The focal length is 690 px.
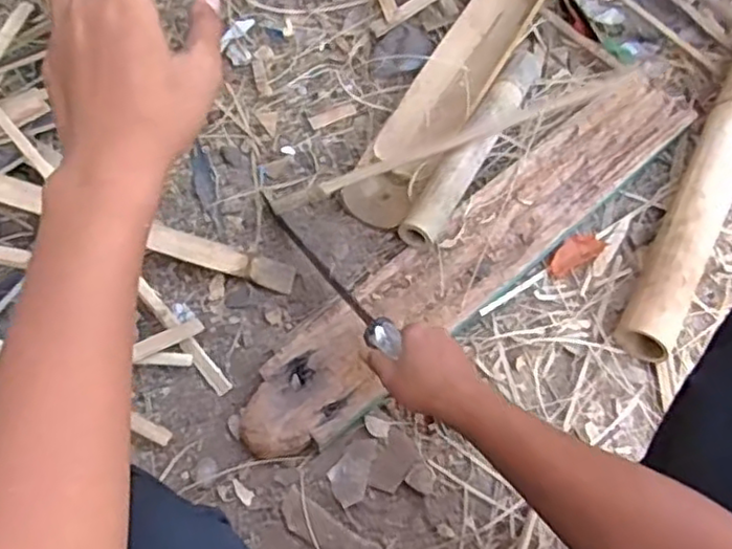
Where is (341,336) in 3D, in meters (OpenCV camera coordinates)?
(-0.027, 0.069, 0.766)

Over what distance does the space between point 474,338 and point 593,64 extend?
457 mm

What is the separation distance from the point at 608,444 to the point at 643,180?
14.79 inches

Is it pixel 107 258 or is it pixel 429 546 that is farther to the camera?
pixel 429 546

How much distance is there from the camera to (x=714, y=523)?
386mm

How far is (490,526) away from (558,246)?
35.0 cm

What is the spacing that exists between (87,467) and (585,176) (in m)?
0.736

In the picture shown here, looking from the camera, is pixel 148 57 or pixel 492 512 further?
pixel 492 512

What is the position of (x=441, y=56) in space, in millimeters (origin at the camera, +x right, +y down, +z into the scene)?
(102, -296, 934)

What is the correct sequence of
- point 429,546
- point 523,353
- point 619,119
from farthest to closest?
point 619,119 → point 523,353 → point 429,546

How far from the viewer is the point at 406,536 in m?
0.722

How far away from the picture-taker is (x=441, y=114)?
35.50 inches

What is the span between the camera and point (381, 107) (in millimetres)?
933

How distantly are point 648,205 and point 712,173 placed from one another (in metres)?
0.090

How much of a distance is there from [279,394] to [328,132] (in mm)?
370

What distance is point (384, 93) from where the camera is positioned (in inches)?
37.05

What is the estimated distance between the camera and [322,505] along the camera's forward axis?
0.727 metres

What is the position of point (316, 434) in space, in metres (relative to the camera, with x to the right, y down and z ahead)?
(-0.052, 0.168, 0.725)

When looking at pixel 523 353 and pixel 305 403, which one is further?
pixel 523 353

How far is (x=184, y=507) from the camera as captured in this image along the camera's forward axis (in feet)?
1.178

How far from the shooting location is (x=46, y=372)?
283mm

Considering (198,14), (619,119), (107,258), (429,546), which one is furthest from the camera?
(619,119)

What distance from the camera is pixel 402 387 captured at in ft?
1.967
